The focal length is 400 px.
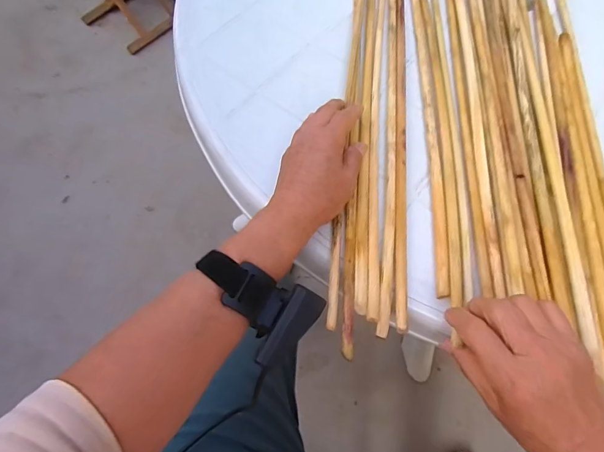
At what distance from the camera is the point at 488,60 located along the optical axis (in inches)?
17.68

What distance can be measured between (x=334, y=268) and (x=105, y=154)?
3.492 feet

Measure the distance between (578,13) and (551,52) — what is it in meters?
0.12

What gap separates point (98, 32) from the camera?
50.05 inches

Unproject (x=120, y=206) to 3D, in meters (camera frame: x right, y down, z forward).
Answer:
(-0.534, -0.058, 1.143)

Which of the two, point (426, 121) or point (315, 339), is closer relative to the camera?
point (426, 121)

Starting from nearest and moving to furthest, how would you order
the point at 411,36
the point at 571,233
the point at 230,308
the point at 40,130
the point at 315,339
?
the point at 230,308 → the point at 571,233 → the point at 411,36 → the point at 315,339 → the point at 40,130

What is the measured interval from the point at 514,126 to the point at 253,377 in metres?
0.40

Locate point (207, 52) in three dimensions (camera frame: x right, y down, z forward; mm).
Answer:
(-111, -203, 443)

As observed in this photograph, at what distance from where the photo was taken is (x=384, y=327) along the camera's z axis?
0.34 meters

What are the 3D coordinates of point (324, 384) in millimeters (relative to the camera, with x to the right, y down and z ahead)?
(54, 379, 991)

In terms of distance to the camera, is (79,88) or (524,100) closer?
(524,100)

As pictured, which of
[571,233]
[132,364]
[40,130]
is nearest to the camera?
[132,364]

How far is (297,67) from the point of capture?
0.45 metres

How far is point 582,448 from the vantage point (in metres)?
0.27

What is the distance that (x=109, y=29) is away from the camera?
1.29 m

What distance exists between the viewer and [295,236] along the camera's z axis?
1.058ft

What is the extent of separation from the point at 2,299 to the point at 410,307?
1.08 metres

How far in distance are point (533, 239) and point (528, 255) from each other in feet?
0.05

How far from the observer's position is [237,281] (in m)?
0.30

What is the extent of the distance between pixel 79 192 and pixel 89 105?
300mm

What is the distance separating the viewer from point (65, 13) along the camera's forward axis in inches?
48.79
